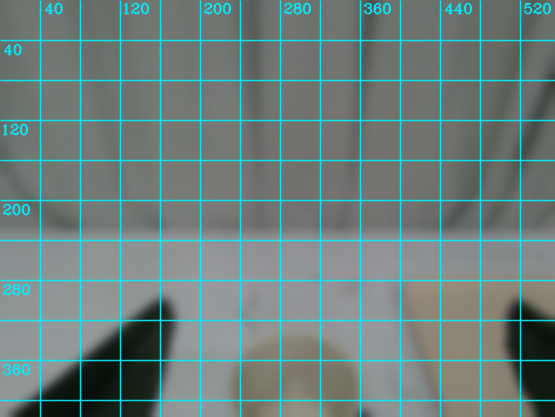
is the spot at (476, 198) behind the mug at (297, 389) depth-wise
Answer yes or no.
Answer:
yes
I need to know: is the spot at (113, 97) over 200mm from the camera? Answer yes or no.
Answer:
yes
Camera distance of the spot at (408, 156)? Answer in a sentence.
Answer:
Seen from the camera, the spot at (408, 156) lies at a depth of 519mm.
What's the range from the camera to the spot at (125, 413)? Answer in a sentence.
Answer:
Measured from the camera, the spot at (125, 413) is 79mm away.
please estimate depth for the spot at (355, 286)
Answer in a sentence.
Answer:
From the lens, the spot at (355, 286) is about 499mm away.
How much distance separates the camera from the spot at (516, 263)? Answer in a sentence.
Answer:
The spot at (516, 263) sits 536mm from the camera.
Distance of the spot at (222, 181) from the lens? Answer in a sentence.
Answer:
The spot at (222, 181) lies at roughly 547mm from the camera.
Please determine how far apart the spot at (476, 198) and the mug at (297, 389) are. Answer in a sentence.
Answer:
The real-world distance between the spot at (476, 198) and the mug at (297, 389) is approximately 382mm.
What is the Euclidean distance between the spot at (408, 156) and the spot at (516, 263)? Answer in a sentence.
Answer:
Measured point to point, the spot at (408, 156) and the spot at (516, 263) are 212mm apart.
